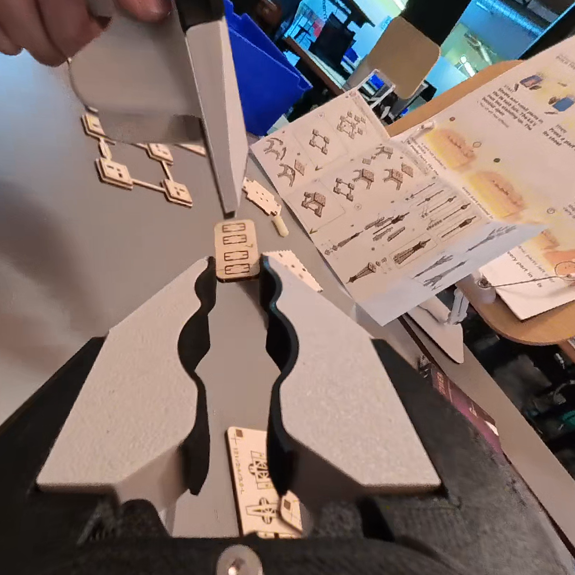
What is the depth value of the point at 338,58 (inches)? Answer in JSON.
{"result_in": 177.1}
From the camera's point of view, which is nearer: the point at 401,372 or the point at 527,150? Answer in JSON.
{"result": "point at 401,372"}
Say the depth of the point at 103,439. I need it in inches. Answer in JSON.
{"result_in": 2.6}
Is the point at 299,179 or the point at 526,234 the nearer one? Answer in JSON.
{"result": "point at 526,234"}
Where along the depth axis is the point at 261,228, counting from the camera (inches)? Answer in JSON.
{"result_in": 16.3}
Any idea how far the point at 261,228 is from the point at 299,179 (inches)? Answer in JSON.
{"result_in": 5.5}
